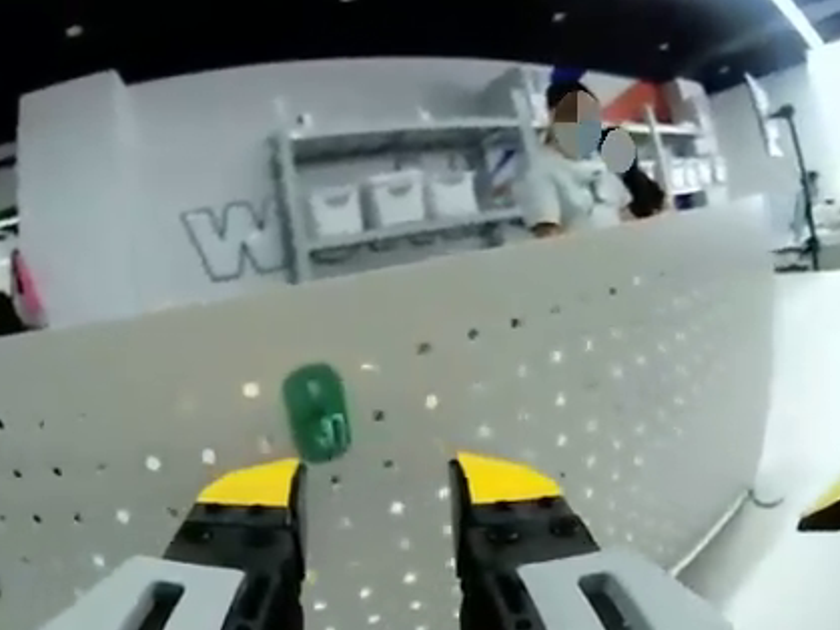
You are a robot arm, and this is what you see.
Which is nearer to us in this shot, the small green hook or the upright white perforated mounting plate? -> the small green hook
The small green hook — how wide is it in reality? Give it in cm. -> 2.6 centimeters
